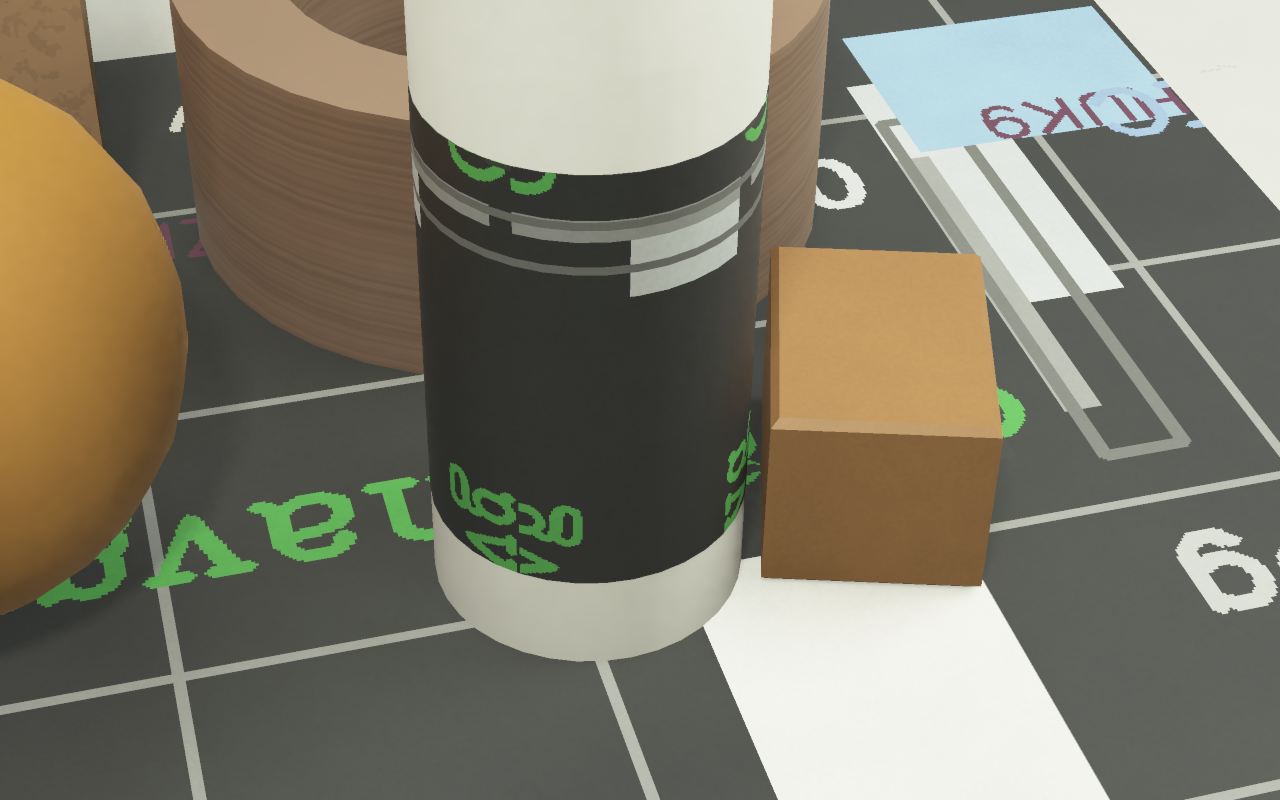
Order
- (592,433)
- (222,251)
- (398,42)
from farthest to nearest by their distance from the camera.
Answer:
(398,42) > (222,251) > (592,433)

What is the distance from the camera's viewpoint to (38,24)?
0.371m

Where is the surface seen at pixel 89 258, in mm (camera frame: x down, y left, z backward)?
(-18, 70, -294)

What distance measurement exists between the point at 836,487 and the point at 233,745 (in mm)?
90

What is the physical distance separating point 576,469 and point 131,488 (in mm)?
61

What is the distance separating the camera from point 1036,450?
360 millimetres

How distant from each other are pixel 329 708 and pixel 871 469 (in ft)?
0.268

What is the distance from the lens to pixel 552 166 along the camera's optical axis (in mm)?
271

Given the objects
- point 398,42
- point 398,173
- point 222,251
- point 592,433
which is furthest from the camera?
point 398,42

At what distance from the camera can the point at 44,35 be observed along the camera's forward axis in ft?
1.222

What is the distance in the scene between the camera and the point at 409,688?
31.7 cm

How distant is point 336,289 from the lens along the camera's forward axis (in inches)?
14.47

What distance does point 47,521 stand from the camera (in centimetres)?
29.4

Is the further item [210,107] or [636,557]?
[210,107]

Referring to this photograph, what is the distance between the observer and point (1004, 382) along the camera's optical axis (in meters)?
0.373

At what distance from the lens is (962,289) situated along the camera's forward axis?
0.341m

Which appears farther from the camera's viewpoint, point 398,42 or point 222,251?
point 398,42

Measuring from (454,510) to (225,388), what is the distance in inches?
2.70

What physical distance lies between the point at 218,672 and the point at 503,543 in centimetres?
4.5

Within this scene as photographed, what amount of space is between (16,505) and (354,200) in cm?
8.6

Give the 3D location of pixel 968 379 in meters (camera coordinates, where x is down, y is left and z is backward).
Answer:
(-0.003, -0.046, -0.324)

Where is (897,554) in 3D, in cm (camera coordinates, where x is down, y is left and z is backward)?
(2.2, -3.7, -33.0)
